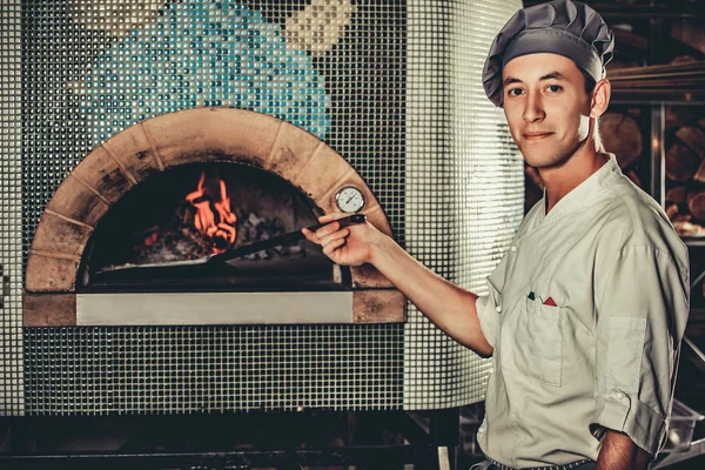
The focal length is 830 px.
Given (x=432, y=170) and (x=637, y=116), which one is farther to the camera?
(x=637, y=116)

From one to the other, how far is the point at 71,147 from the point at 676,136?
15.6 feet

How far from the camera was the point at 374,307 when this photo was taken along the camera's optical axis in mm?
3549

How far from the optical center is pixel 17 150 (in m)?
3.48

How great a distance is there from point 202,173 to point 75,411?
132 centimetres

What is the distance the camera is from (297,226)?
176 inches

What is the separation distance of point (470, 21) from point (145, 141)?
1.50m

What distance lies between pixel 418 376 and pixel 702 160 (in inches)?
155

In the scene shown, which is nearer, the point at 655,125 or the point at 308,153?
the point at 308,153

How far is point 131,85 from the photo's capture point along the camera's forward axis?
3482mm

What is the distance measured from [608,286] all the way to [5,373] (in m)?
2.66

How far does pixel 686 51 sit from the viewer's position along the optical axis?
20.5 ft

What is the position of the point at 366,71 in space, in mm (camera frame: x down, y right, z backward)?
(-702, 58, -3562)

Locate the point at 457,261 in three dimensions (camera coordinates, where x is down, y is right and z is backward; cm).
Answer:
(12, 46, -363)

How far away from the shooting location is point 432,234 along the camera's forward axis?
3.59m

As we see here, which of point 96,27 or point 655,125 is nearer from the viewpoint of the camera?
point 96,27

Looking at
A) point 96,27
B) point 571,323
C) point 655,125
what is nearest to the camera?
point 571,323

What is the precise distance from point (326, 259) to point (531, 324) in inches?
83.3

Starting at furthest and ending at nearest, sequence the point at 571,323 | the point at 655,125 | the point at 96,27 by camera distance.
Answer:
1. the point at 655,125
2. the point at 96,27
3. the point at 571,323

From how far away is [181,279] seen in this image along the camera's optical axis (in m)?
3.76

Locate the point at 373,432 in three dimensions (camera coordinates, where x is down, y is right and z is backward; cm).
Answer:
(122, 13, -512)

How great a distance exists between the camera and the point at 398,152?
3578 millimetres

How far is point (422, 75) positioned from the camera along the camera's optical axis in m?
3.56
